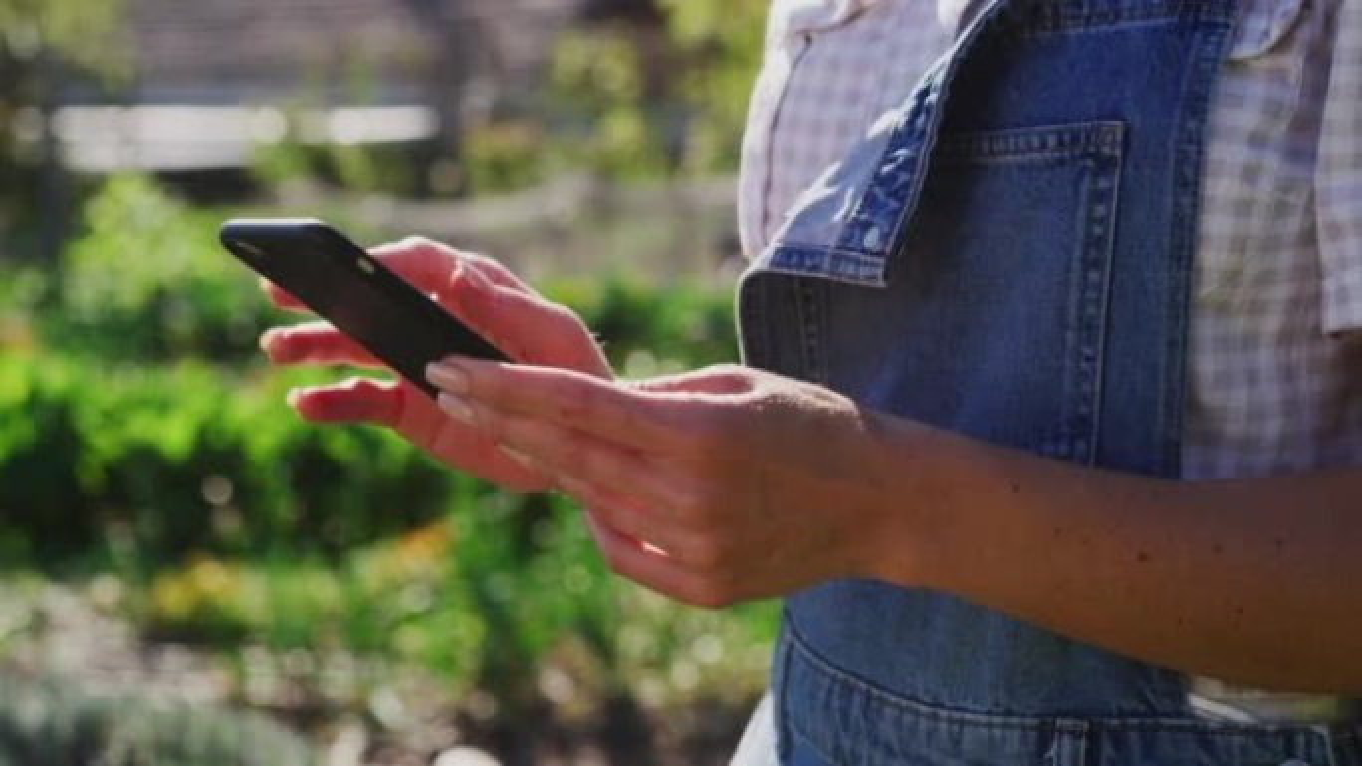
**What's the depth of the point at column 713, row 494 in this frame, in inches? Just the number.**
47.6

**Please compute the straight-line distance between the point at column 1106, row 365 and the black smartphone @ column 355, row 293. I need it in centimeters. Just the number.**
26.2

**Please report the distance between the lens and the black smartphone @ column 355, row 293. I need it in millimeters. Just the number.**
1335

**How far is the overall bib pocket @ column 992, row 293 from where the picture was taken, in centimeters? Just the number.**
132.5

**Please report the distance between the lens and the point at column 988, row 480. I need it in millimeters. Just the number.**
1237

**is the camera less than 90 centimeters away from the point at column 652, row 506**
No

